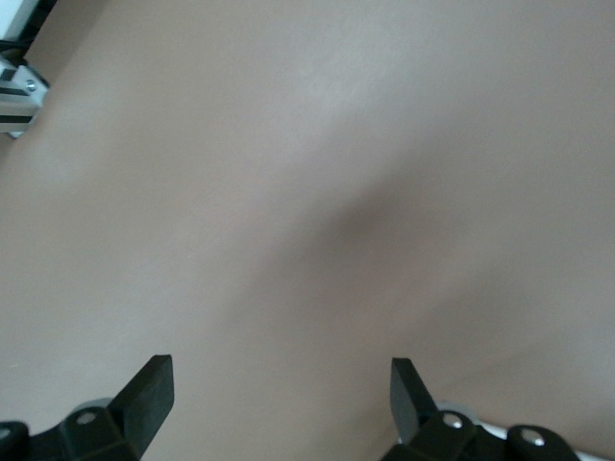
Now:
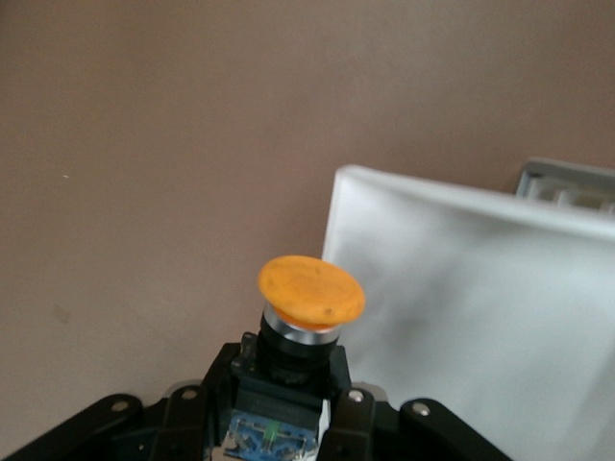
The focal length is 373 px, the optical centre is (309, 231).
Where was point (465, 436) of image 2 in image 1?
on the gripper
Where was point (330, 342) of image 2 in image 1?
on the gripper
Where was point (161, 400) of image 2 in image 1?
on the gripper
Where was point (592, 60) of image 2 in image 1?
[463, 346]
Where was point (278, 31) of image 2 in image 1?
[218, 289]
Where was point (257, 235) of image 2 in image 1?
[193, 433]
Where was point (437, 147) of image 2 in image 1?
[347, 388]
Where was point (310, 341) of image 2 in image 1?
moved
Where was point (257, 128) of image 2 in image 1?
[196, 355]
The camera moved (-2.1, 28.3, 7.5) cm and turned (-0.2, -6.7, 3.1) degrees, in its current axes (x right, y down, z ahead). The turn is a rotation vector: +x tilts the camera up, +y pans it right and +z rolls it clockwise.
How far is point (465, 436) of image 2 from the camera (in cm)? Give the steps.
In image 1: it moves with the camera, so can't triangulate
Depth by eye ≈ 9.7 cm
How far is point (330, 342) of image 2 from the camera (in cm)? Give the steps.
In image 1: it moves with the camera, so can't triangulate
Depth by eye ≈ 13.0 cm
